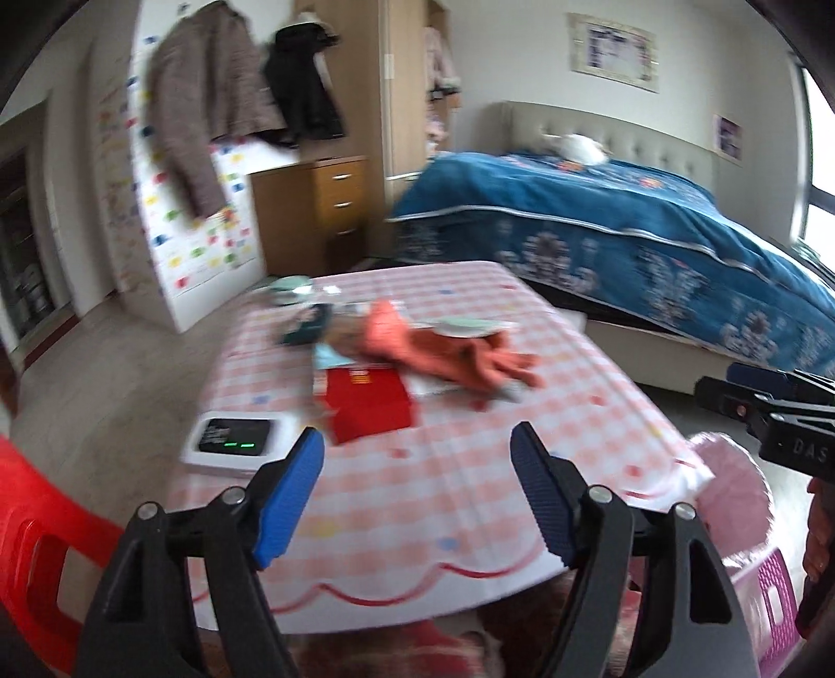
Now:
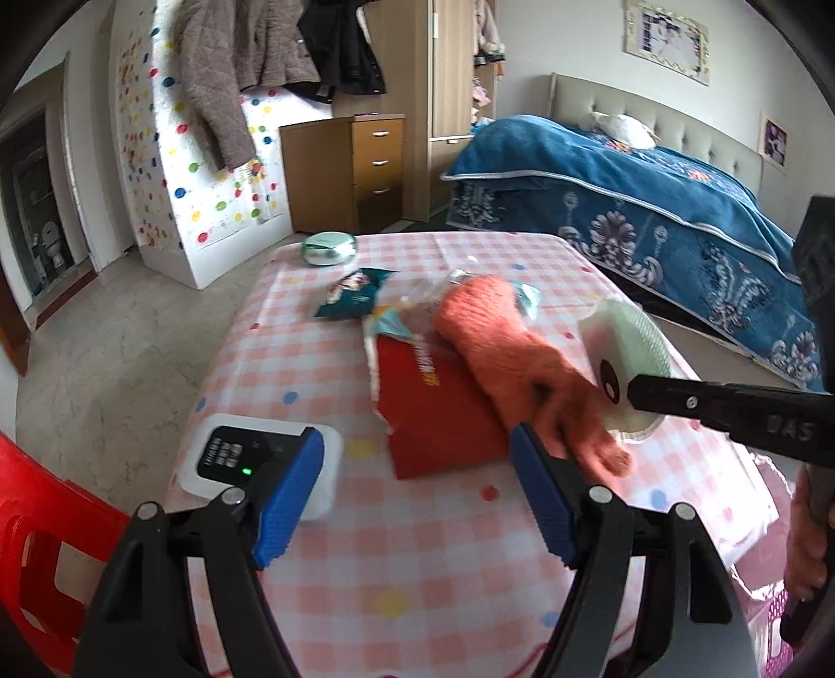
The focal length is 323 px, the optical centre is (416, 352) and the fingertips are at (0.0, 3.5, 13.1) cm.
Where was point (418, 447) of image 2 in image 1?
[351, 424]
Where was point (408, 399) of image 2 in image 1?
[347, 393]
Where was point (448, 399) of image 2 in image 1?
[374, 391]
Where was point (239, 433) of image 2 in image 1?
[228, 421]
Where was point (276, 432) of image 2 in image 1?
[255, 419]
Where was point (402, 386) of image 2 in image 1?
[341, 385]
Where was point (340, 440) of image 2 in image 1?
[296, 420]
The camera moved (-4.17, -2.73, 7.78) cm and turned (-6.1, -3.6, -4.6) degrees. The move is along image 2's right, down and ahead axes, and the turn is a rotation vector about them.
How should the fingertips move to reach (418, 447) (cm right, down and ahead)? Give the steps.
Match in image 1: (351, 424)
Lens distortion: small
With the camera's turn undone = (351, 424) rotated by (6.1, 3.6, 4.6) degrees = (369, 384)
Shift in y = 384 - 447 = -63 px
Pixels from centre = 384 - 352 = 32 px
Depth = (focal length · move down - pixels from centre · move ahead) / shift = (323 · (-2.73) - 32 · 7.78) / (-63) = (-881.79 - 248.96) / (-63) = -1130.75 / (-63) = 17.9 cm
Right of the camera ≈ 0.1 cm
Down from the camera ≈ 5.5 cm
From the fingertips = (right, down, depth) - fingertips = (0.1, 5.5, 17.9) - (0.0, 3.5, 13.1) = (0.1, 2.0, 4.8) cm
Would the fingertips close on that exact spot? no
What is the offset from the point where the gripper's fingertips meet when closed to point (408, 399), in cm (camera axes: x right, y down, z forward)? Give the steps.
Match in image 1: (347, 393)
Lens distortion: small
With the camera's turn undone = (347, 393) rotated by (6.1, 3.6, 4.6) degrees = (367, 353)
Shift in y = 353 - 399 = -46 px
Pixels from centre = 353 - 352 = 1 px
Depth = (focal length · move down - pixels from centre · move ahead) / shift = (323 · (-2.73) - 1 · 7.78) / (-46) = (-881.79 - 7.78) / (-46) = -889.57 / (-46) = 19.3 cm
Right of the camera = (x - centre x) · depth / focal length = (408 - 416) · 19.3 / 323 = -0.5 cm
Down from the camera = (y - centre y) · depth / focal length = (399 - 352) · 19.3 / 323 = 2.8 cm
From the fingertips = (right, down, depth) - fingertips = (-0.5, 2.8, 19.3) - (0.0, 3.5, 13.1) = (-0.5, -0.7, 6.2) cm
Would the fingertips close on that exact spot? no
